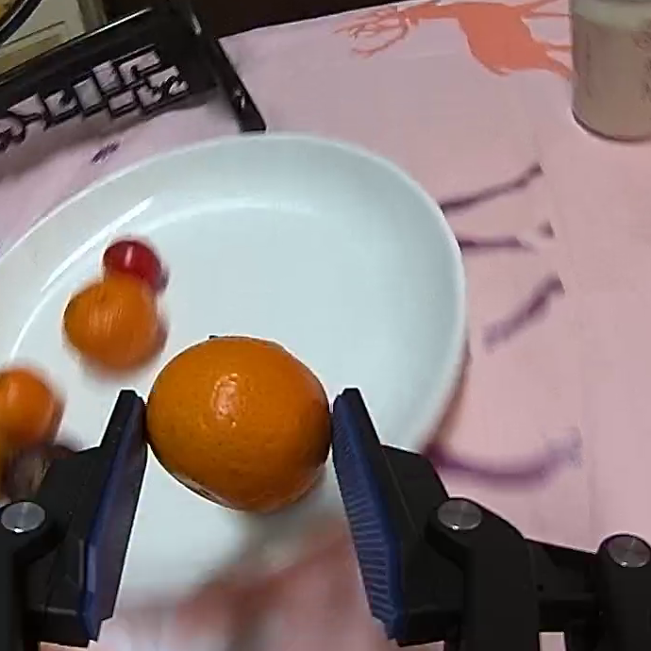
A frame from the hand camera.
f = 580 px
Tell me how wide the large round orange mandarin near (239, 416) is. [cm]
I'd say 3.8 cm.

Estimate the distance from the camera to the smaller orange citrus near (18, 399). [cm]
Depth: 23.6 cm.

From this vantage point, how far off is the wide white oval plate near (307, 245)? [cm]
About 28.9 cm.

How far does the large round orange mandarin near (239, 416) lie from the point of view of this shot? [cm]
Looks like 10.8 cm.

